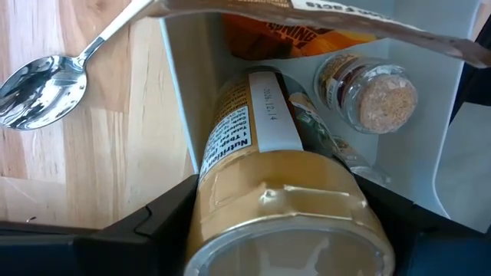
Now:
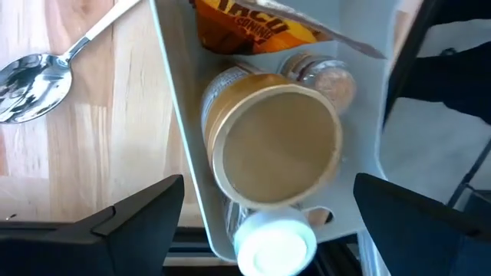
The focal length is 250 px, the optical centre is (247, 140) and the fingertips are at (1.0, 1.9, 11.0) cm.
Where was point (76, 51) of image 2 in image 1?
[91, 52]
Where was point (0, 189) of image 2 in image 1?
[21, 192]
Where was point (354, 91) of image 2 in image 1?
[415, 102]
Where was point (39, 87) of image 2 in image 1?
[49, 93]
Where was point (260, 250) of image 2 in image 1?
out of view
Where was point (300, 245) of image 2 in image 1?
out of view
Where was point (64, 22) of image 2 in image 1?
[79, 21]
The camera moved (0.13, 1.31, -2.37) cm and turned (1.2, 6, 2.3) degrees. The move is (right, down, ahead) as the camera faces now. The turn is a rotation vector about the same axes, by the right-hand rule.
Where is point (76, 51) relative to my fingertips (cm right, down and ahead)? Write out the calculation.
Same point in image 1: (91, 52)
Lens distortion: small
Corrected for the turn = (91, 52) rotated by (-1.2, -6, -2.3) degrees = (50, 59)
Shift in x = 50 - 76 = -26 px
Pixels from centre = 50 - 247 = -197 px
Depth = (focal length · move right - pixels from centre · move ahead) / shift = (250 · 0.13 - (-197) · (-2.37)) / (-26) = (32.5 - 466.89) / (-26) = -434.39 / (-26) = 16.7 cm
Right of the camera ≈ -11.7 cm
Down from the camera ≈ -6.0 cm
Offset = (right, down, depth) - fingertips = (-11.7, -6.0, 16.7) - (1.0, 1.9, 11.0) = (-12.7, -7.9, 5.7) cm
If I closed now, would that point be between the fingertips? no
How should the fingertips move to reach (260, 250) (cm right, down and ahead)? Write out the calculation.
Same point in image 1: out of view, so can't triangulate
Depth ≈ 12.8 cm
Right of the camera = (x - centre x) · depth / focal length = (260 - 247) · 12.8 / 250 = 0.7 cm
Down from the camera = (y - centre y) · depth / focal length = (250 - 140) · 12.8 / 250 = 5.6 cm
Offset = (right, down, depth) - fingertips = (0.7, 5.6, 12.8) - (1.0, 1.9, 11.0) = (-0.3, 3.7, 1.8) cm
If I closed now, would that point be between the fingertips? no
